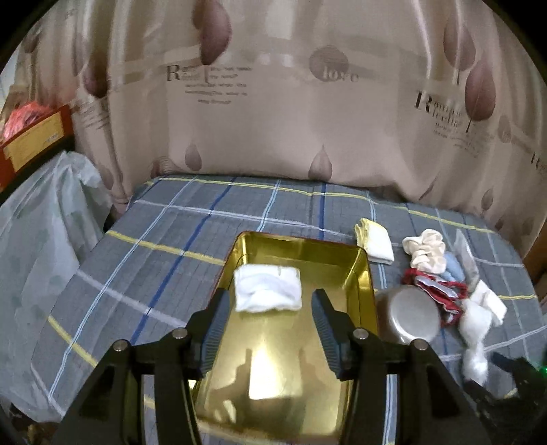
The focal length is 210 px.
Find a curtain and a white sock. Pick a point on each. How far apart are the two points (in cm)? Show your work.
Curtain: at (273, 103), depth ≈ 33.5 cm
White sock: at (268, 287), depth ≈ 23.7 cm
Gap in the image plane ≈ 30.7 cm
Depth gap = 33.5 - 23.7 = 9.8 cm
Straight-line distance = √(gap in the image plane² + depth gap²) = √(30.7² + 9.8²) = 32.2 cm
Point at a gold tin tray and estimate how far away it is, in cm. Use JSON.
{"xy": [362, 274], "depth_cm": 25.4}
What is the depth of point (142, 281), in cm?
26.8
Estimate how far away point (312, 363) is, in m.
0.200
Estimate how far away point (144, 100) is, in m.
0.350
